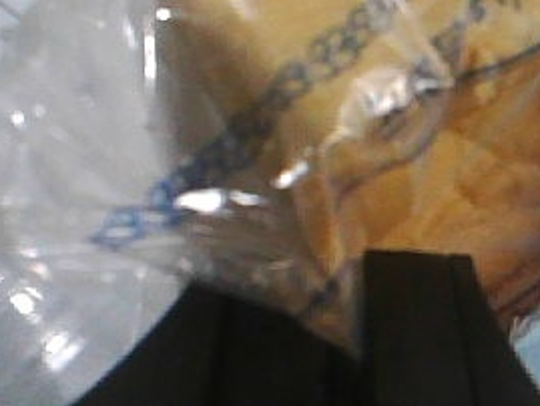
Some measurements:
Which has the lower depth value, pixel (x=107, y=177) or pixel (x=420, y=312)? pixel (x=420, y=312)
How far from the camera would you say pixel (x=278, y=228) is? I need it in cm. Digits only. 11.2
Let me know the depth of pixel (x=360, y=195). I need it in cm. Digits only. 11.7
